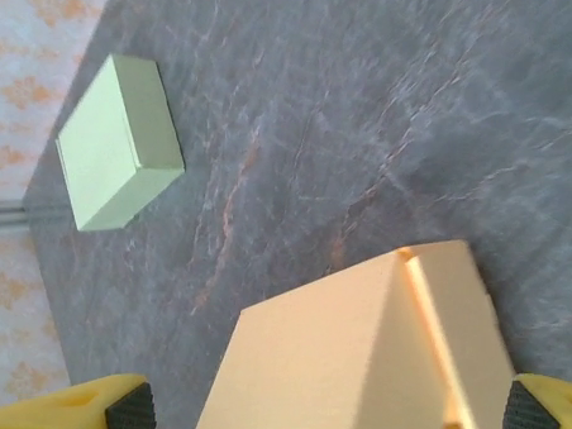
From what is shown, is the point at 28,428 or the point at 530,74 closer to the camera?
the point at 28,428

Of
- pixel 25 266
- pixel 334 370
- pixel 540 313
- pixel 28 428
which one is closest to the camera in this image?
pixel 28 428

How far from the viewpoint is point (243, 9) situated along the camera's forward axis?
0.343m

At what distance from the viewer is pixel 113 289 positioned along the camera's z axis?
1.809ft

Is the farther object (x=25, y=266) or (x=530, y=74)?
(x=25, y=266)

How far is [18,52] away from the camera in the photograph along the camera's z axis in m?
0.537

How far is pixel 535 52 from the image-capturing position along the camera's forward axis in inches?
7.91

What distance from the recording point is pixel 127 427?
85 millimetres

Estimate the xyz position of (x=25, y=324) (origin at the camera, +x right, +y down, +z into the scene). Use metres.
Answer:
(-0.386, 0.164, 0.767)

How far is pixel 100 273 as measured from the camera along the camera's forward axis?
575 millimetres

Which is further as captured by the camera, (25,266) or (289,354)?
(25,266)

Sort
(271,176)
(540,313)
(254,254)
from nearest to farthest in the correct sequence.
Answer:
(540,313), (271,176), (254,254)

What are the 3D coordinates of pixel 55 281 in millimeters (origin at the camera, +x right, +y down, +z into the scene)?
(-313, 91, 699)

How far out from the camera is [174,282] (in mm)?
452

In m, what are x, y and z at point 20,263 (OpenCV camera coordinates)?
(-0.412, 0.077, 0.804)

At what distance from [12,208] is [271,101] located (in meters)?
0.638

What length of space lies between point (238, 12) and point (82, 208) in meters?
0.246

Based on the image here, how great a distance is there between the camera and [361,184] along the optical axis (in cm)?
28.0

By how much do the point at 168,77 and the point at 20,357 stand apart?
1.754 ft

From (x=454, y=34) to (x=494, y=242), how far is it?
100mm

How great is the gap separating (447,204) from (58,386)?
27.81 inches

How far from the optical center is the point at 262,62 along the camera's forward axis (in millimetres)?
334

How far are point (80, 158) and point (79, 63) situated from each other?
161mm
